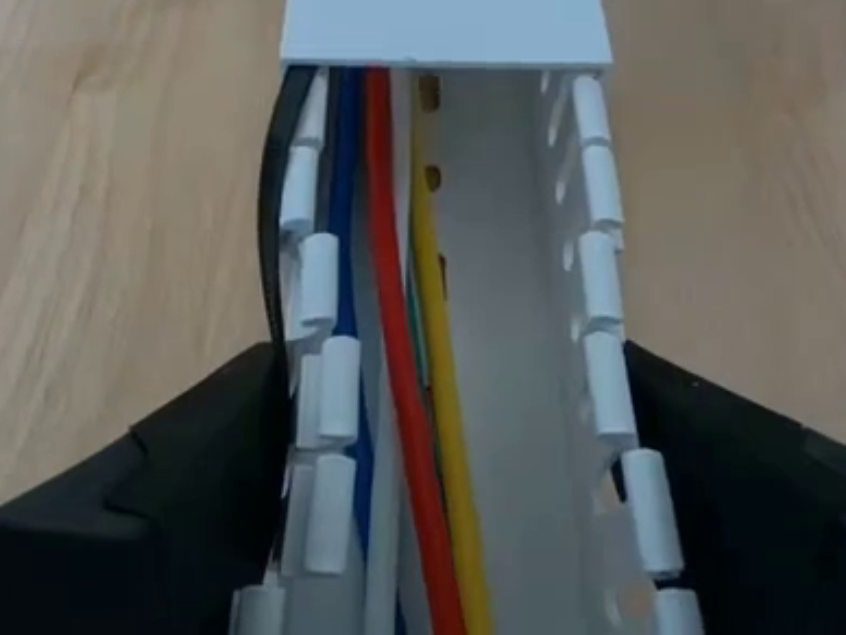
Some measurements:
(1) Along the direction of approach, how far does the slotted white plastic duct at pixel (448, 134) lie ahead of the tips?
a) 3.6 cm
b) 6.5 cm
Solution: b)
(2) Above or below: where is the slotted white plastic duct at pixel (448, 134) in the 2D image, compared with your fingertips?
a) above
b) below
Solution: a)
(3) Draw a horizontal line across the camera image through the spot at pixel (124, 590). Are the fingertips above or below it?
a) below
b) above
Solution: b)
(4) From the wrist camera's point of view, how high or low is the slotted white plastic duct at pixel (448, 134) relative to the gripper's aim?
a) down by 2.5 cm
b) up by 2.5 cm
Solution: b)
